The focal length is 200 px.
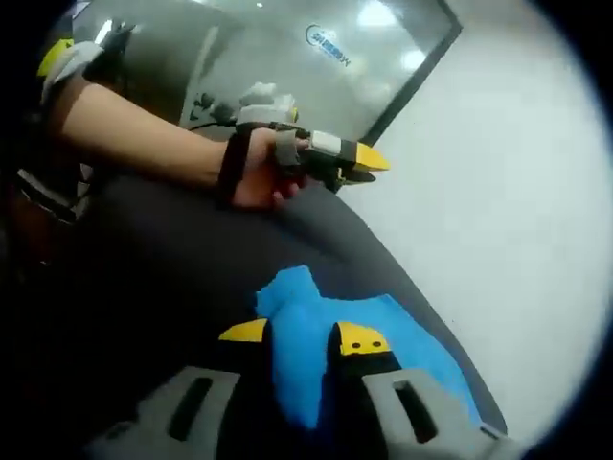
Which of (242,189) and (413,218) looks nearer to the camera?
(242,189)

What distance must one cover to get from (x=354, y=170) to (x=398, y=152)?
0.66 meters

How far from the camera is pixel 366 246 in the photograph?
46.9cm

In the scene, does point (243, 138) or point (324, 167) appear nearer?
point (243, 138)

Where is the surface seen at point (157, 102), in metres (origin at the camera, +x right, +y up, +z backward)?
(-0.582, 0.499, -0.507)

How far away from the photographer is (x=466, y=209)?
468mm

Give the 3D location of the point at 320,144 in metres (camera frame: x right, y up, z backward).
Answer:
(0.014, 0.086, -0.190)

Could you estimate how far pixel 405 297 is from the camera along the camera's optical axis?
1.152 feet

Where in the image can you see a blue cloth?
[410, 337]

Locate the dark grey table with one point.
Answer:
(172,278)

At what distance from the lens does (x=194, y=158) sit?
7.50 inches

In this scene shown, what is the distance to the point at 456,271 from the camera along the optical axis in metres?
0.45

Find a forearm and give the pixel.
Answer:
[144,129]

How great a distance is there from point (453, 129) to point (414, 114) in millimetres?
234

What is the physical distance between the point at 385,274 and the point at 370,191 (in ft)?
1.65

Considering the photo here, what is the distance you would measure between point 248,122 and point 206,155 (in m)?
0.06

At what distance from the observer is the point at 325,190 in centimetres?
80.8

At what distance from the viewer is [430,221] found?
1.848 ft

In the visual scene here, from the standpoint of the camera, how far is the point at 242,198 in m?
0.23

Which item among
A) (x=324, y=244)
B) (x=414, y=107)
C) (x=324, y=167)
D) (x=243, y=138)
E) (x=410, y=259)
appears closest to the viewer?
(x=243, y=138)

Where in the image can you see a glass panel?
(316, 67)
